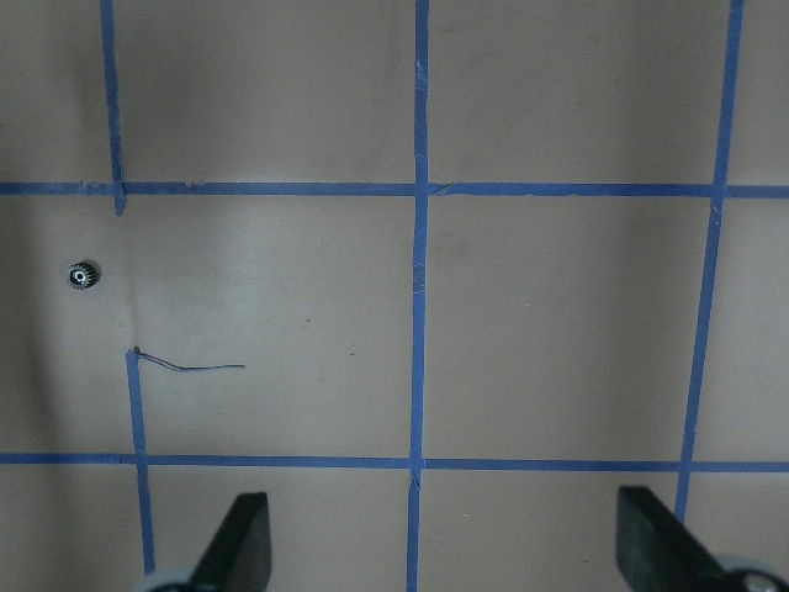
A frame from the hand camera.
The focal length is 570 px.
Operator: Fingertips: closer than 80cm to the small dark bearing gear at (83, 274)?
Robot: Yes
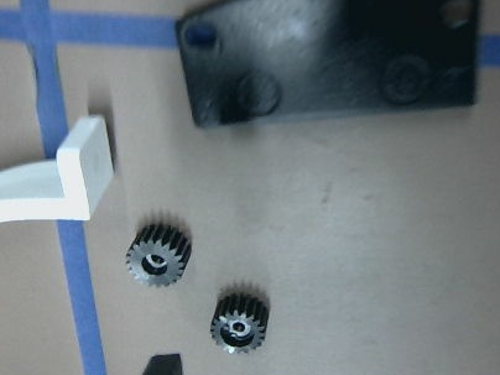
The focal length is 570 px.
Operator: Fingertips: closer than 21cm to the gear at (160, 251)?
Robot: Yes
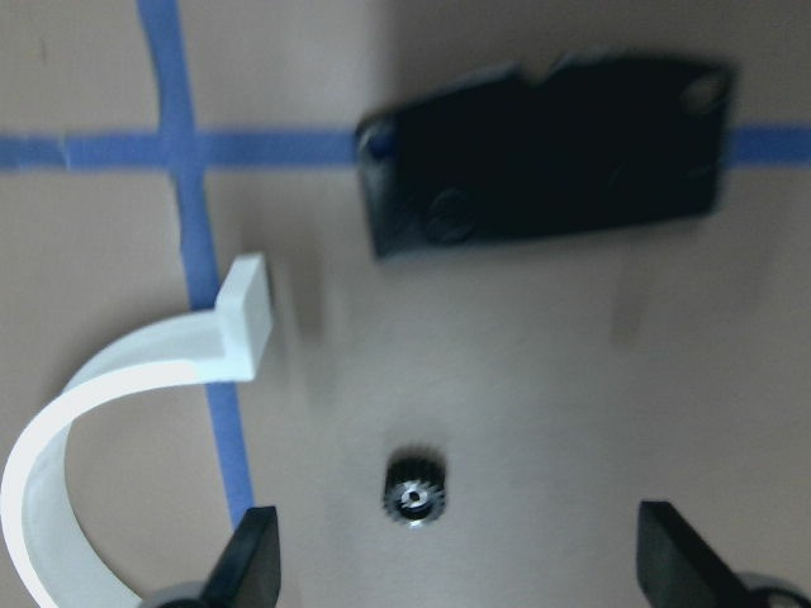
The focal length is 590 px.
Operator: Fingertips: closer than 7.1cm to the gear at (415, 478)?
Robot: Yes
